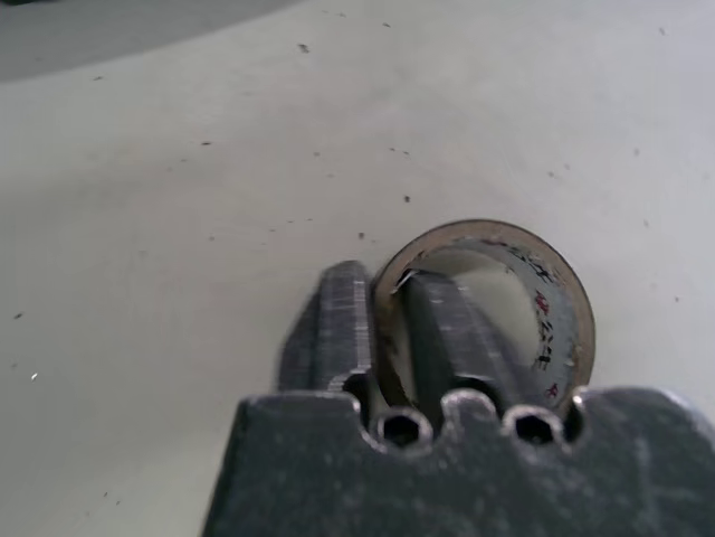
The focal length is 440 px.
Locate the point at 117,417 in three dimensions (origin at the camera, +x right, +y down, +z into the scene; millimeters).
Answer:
(-51, 33, 95)

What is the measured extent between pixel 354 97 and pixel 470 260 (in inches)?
2.12

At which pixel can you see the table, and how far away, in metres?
[168, 168], 0.110 metres

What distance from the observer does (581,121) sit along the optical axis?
0.407 feet

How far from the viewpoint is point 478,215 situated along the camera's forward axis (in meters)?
0.110

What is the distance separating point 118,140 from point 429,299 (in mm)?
85

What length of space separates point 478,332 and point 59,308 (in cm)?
9.1

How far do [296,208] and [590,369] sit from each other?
0.262ft

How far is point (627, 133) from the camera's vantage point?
0.124 meters

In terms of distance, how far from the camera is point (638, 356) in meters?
0.104

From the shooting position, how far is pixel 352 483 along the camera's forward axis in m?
0.050

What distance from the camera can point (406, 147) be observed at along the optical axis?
116 millimetres

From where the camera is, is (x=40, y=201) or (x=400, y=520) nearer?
(x=400, y=520)

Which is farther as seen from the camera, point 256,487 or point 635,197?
point 635,197

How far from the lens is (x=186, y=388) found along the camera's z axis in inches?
3.85

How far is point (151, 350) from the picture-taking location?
0.325ft

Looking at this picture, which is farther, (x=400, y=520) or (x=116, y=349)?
(x=116, y=349)

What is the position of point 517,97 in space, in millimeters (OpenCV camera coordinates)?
(47, -47, 123)
